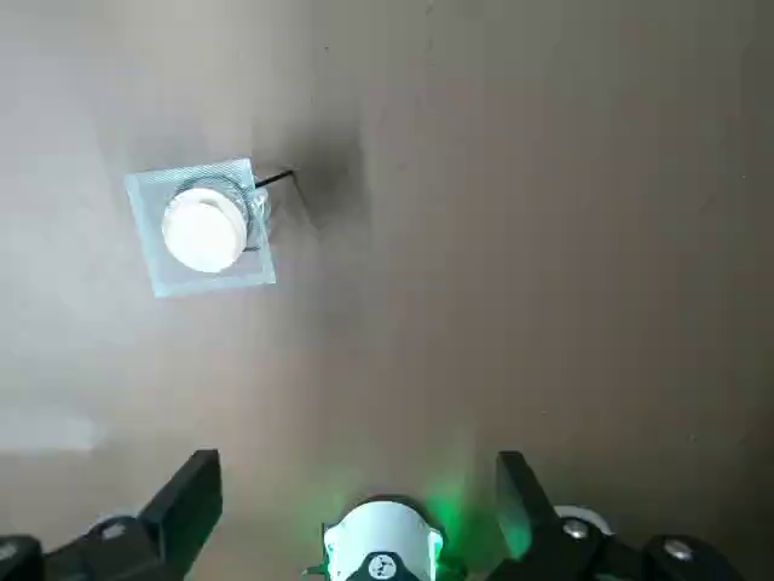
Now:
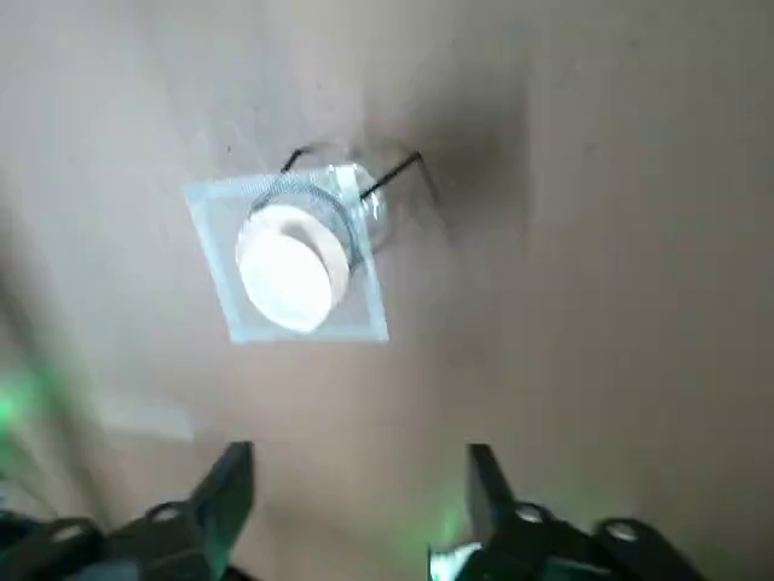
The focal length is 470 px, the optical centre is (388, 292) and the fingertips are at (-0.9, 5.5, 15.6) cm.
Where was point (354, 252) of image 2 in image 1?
[251, 218]
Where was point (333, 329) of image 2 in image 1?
[235, 276]
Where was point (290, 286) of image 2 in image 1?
[206, 239]
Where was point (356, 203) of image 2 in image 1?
[252, 188]
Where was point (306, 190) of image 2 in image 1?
[217, 178]
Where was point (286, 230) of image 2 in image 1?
[203, 202]
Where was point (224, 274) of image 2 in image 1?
[152, 241]
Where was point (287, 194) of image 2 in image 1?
[203, 181]
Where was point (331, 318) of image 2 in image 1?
[234, 268]
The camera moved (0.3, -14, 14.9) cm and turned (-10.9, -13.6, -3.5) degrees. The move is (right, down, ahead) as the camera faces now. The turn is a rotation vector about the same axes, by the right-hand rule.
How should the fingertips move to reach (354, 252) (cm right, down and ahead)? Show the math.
In image 1: (251, 218)
Lens distortion: small
Without the rotation = (251, 218) rotated by (10.9, 13.6, 3.5) degrees = (370, 122)
Shift in y = 122 - 252 = -130 px
Pixels from centre = 122 - 292 = -170 px
Depth = (focal length * move down - pixels from centre * move ahead) / shift = (470 * (-14) - (-170) * 14.9) / (-130) = (-6580 - (-2533)) / (-130) = -4047 / (-130) = 31.1 cm
Right of the camera = (x - centre x) * depth / focal length = (354 - 388) * 31.1 / 470 = -2.2 cm
Down from the camera = (y - centre y) * depth / focal length = (252 - 292) * 31.1 / 470 = -2.6 cm
Offset = (right, down, depth) - fingertips = (-2.2, -2.6, 31.1) - (-0.9, 5.5, 15.6) = (-1.3, -8.1, 15.5) cm
Between the fingers? no
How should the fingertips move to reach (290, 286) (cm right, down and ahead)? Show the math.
In image 1: (206, 239)
Lens distortion: small
Without the rotation = (206, 239) rotated by (10.9, 13.6, 3.5) degrees = (327, 143)
Shift in y = 143 - 286 = -143 px
Pixels from centre = 143 - 292 = -149 px
Depth = (focal length * move down - pixels from centre * move ahead) / shift = (470 * (-14) - (-149) * 14.9) / (-143) = (-6580 - (-2220.1)) / (-143) = -4359.9 / (-143) = 30.5 cm
Right of the camera = (x - centre x) * depth / focal length = (290 - 388) * 30.5 / 470 = -6.4 cm
Down from the camera = (y - centre y) * depth / focal length = (286 - 292) * 30.5 / 470 = -0.4 cm
Offset = (right, down, depth) - fingertips = (-6.4, -0.4, 30.5) - (-0.9, 5.5, 15.6) = (-5.5, -5.9, 14.9) cm
Between the fingers? no
